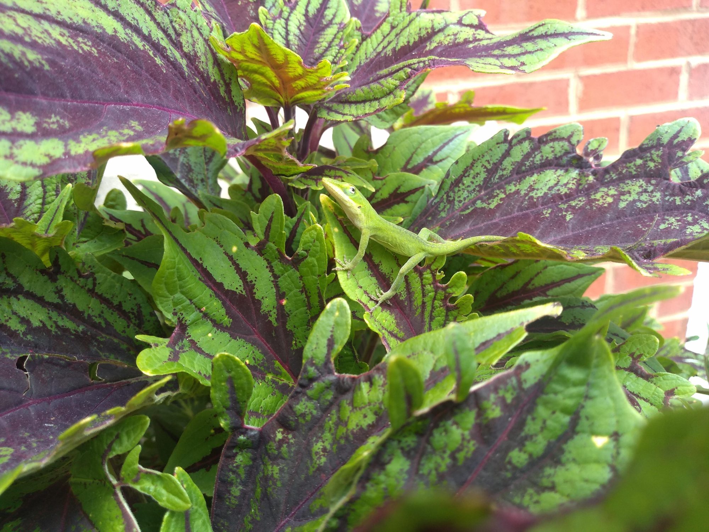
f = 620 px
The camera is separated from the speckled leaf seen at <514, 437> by 0.207 m.
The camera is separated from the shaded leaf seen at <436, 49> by 0.333 m.
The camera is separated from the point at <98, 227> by 0.356 m.
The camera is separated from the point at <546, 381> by 0.208 m.
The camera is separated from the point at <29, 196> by 0.342 m.
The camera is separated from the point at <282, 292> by 0.308 m.
